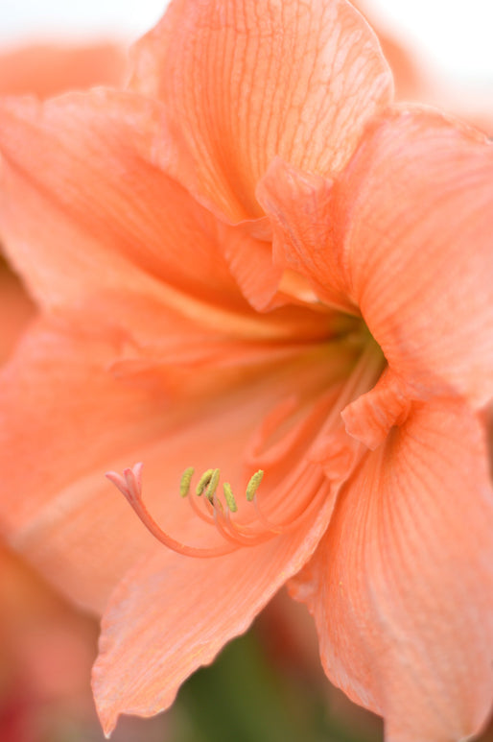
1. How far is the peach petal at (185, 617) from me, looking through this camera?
36.1 centimeters.
